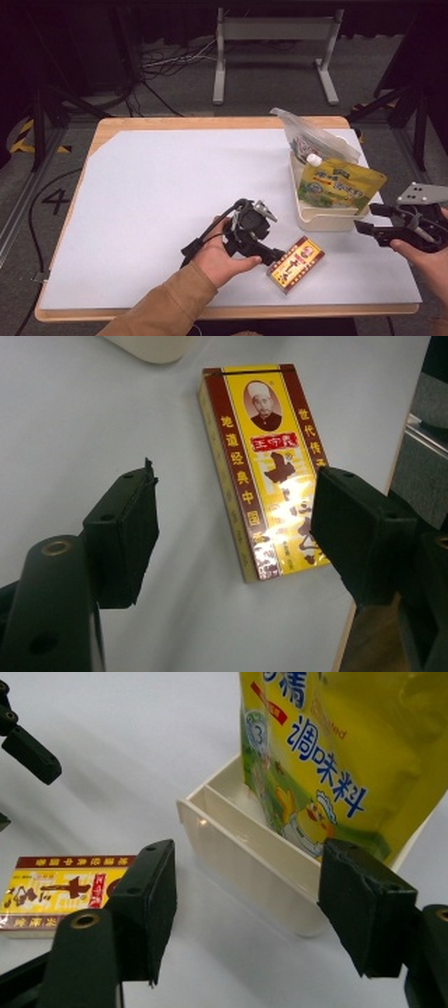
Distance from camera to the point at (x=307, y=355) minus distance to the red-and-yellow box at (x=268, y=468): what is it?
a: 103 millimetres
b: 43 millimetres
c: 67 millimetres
c
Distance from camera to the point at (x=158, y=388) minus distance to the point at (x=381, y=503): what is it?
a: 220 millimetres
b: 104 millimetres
b
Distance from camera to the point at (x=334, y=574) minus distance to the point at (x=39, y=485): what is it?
27 millimetres
